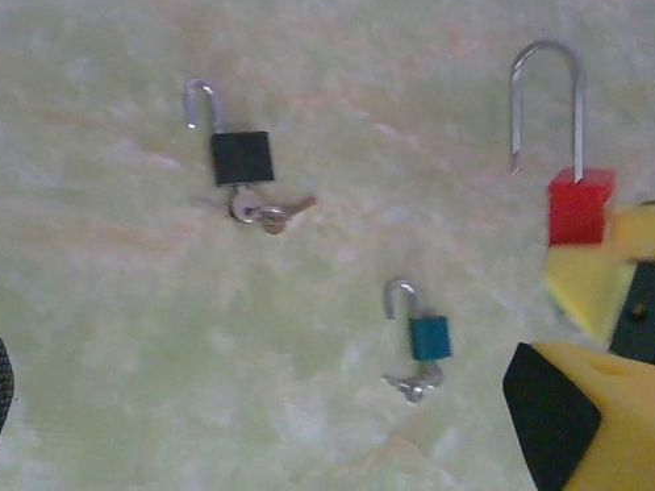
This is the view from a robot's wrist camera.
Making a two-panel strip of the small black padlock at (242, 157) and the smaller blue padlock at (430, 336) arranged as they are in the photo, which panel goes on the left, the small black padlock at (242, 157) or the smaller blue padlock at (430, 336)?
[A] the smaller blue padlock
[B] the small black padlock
[B] the small black padlock
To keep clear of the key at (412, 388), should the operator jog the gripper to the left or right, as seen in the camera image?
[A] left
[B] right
[A] left
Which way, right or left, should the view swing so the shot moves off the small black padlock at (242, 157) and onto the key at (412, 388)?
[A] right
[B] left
[A] right
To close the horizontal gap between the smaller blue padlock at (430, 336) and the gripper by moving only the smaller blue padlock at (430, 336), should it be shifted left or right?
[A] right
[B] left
[B] left
